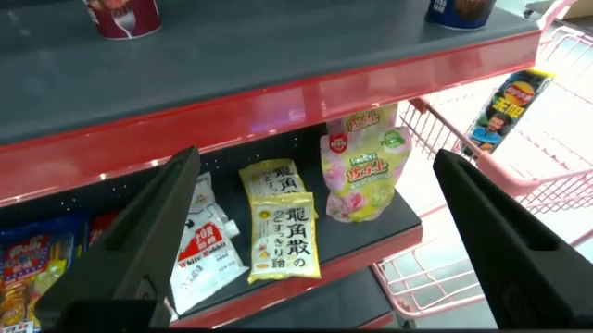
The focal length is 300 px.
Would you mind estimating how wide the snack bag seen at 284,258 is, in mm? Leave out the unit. 123
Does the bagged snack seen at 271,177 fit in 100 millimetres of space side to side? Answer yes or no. no
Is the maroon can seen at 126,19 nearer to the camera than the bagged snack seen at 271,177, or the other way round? maroon can
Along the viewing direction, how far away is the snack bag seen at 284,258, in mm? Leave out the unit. 564
